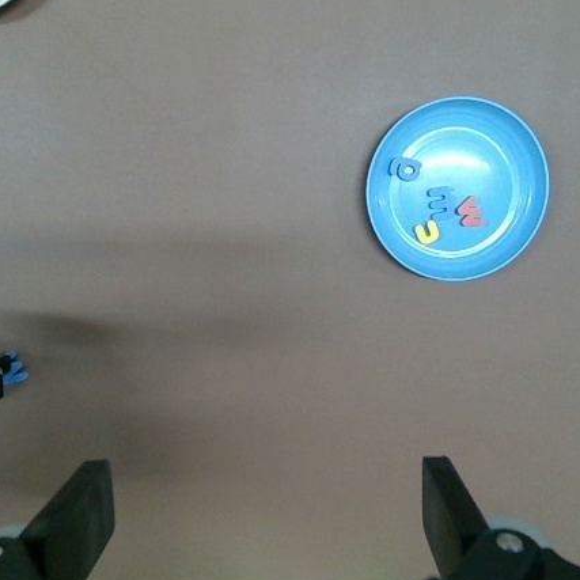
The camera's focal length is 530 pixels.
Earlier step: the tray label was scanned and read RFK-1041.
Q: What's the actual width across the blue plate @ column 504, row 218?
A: Around 20 cm, I'd say.
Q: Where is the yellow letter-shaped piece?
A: The yellow piece is on the blue plate.
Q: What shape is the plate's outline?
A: Round
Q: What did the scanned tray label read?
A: The tray label read RFK-1041.
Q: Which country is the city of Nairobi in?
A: Kenya
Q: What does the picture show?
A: A blue plate holding a few small colourful letter-shaped pieces sits on a plain greyish-brown surface, with dark gripper parts at the bottom edge.
